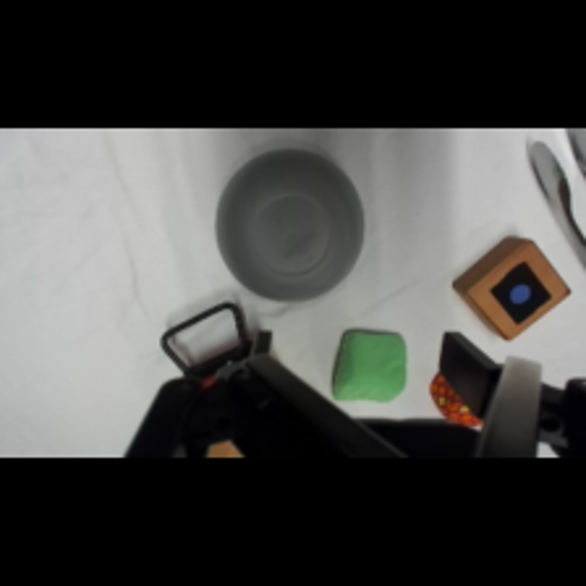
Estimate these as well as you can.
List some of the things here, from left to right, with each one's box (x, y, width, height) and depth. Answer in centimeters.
1. gray bowl: [217, 149, 147, 152]; 31.0 cm
2. green block: [332, 332, 73, 71]; 38.3 cm
3. red patterned object: [432, 374, 49, 55]; 40.8 cm
4. wooden block: [453, 238, 117, 102]; 36.0 cm

